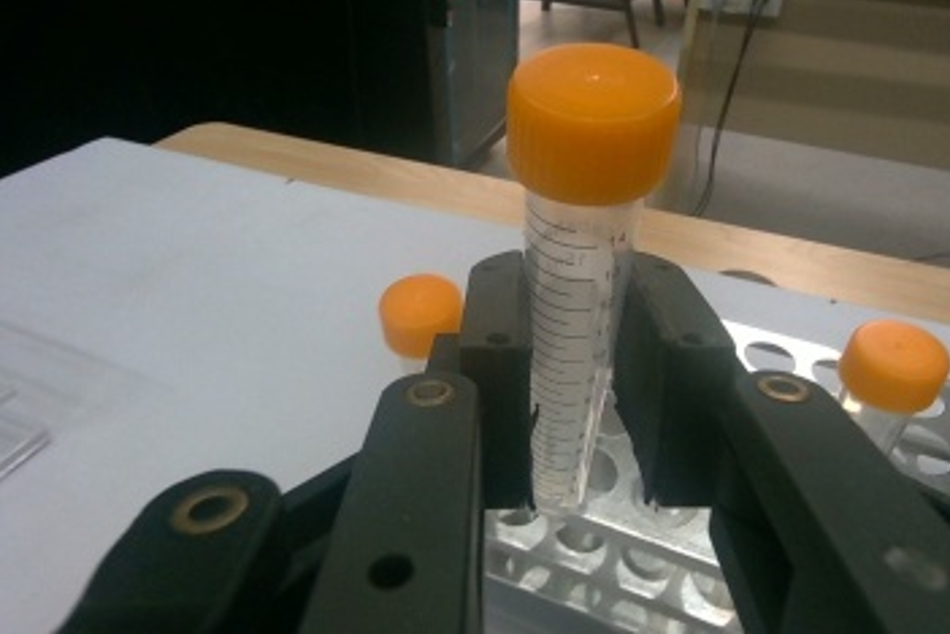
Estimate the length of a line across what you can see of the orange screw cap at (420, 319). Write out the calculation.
True size ≈ 2.1 cm
Opposite edges: (420, 275), (420, 356)
Apparent size = 356 - 275 = 81 px
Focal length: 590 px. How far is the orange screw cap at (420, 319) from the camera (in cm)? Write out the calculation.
Distance = focal length * true size / apparent size = 590 * 2.1 / 81 = 15.3 cm
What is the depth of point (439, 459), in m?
0.062
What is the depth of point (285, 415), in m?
0.278
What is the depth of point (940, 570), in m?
0.047
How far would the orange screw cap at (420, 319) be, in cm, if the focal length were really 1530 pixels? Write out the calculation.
Distance = focal length * true size / apparent size = 1530 * 2.1 / 81 = 39.7 cm
